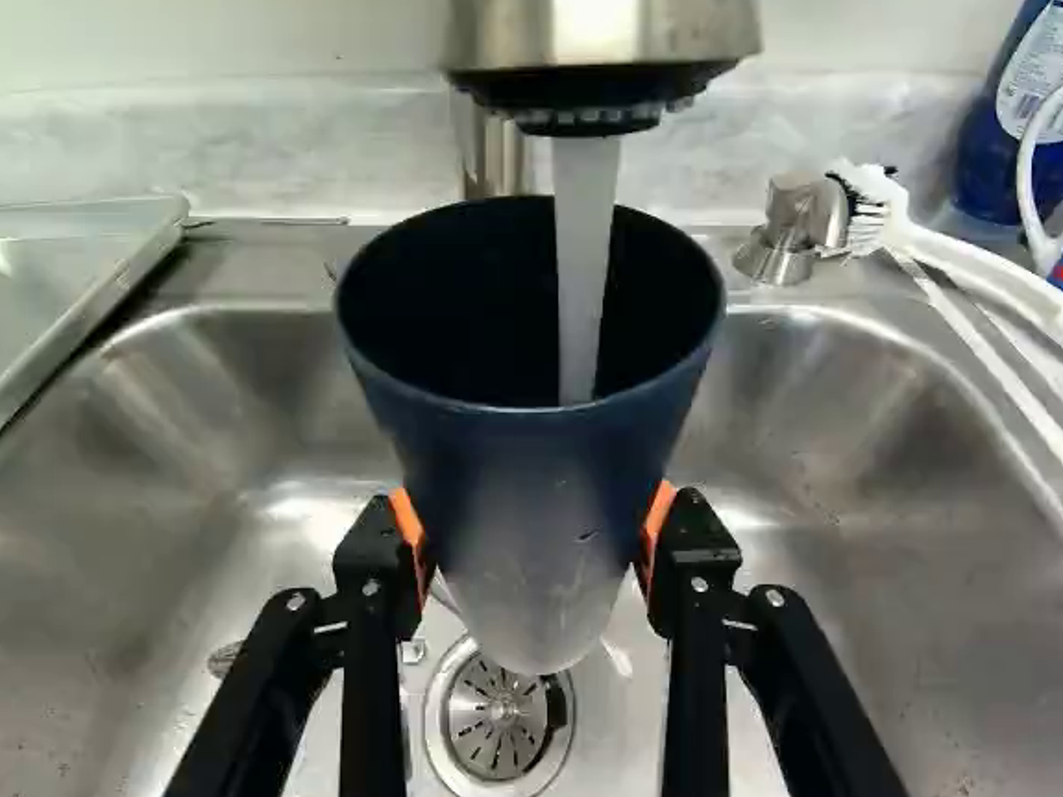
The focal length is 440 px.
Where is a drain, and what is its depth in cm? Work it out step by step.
Position in the image: (500, 727)
Edge pixels: (426, 704), (564, 756)
Size in pixels = sqrt((564 - 426)**2 + (756 - 704)**2) = 147 px
Actual size ~ 10.8 cm
Distance from the camera = focal length * actual size / size in pixels = 440 * 10.8 / 147 = 32.3 cm
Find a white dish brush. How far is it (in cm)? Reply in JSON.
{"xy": [880, 224], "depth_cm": 30.4}
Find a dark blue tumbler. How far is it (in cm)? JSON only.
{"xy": [533, 489], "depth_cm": 7.4}
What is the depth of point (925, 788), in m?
0.246
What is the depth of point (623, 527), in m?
0.095
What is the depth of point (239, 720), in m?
0.089
